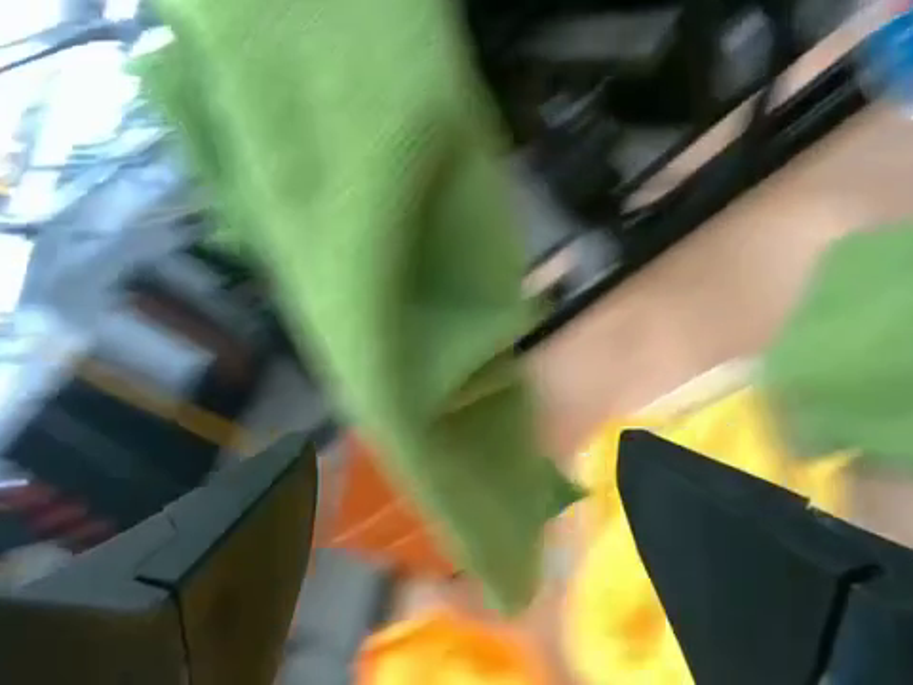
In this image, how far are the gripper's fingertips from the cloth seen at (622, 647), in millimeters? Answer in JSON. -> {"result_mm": 248}
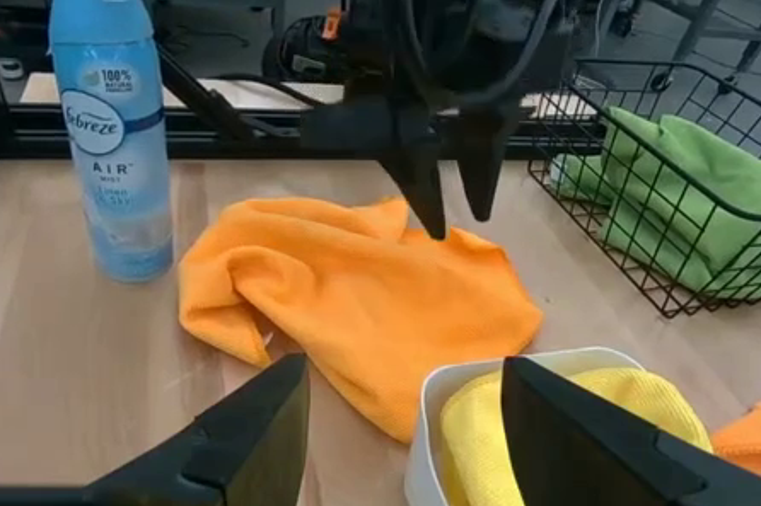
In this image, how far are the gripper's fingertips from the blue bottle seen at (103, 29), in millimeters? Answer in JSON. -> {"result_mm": 279}
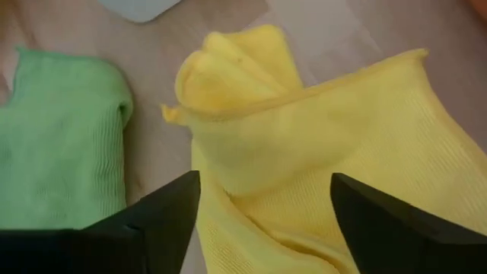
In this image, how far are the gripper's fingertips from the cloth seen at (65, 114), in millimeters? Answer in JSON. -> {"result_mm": 168}
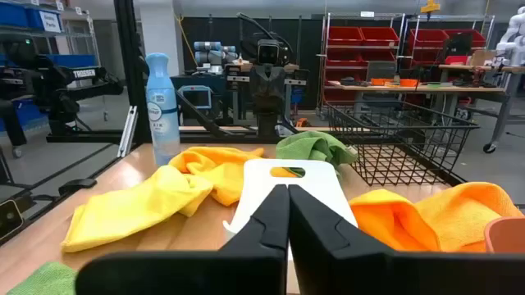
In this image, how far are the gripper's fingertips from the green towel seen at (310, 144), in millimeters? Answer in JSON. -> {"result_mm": 444}
